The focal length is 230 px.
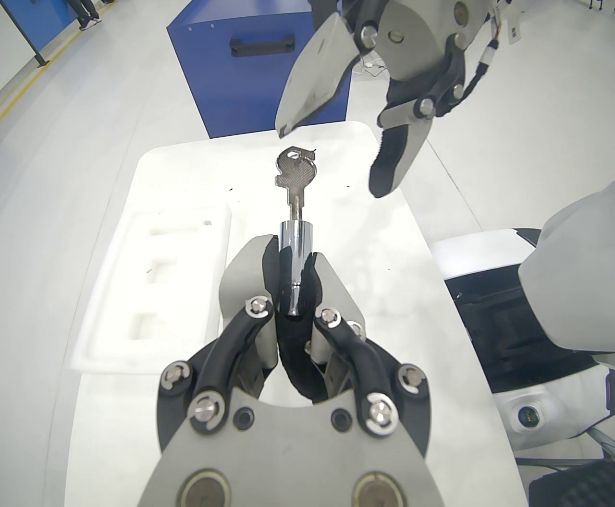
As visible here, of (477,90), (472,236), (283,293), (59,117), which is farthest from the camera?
(59,117)

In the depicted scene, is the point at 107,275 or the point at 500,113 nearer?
the point at 107,275

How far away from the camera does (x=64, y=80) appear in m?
2.262

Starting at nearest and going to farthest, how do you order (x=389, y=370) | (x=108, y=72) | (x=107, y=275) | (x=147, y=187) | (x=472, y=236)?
(x=389, y=370) < (x=107, y=275) < (x=147, y=187) < (x=472, y=236) < (x=108, y=72)

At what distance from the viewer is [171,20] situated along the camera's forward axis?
2.839 meters

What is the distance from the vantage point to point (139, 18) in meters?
3.053

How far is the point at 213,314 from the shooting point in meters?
0.347

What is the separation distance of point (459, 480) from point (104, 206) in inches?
71.76

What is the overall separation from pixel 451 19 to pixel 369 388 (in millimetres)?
166

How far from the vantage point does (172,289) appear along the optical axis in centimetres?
36.5

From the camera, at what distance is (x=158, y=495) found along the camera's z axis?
0.146 ft

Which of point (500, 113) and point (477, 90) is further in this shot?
point (477, 90)

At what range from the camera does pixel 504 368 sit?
59.2cm

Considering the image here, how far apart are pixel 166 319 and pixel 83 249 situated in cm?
128.7

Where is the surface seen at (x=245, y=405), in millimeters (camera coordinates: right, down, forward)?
(-13, 40, 61)

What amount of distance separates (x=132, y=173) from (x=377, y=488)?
1.863 meters

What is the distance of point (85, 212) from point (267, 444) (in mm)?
1801

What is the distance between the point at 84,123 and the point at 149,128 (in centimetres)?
68.6

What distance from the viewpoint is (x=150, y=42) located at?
2.515 metres

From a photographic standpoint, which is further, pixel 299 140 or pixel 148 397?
pixel 299 140

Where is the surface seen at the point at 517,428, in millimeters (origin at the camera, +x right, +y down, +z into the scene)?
(501, 381, 460)

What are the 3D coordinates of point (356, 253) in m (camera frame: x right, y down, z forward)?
(0.112, -0.009, 0.412)

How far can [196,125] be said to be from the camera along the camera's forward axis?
165.2 cm
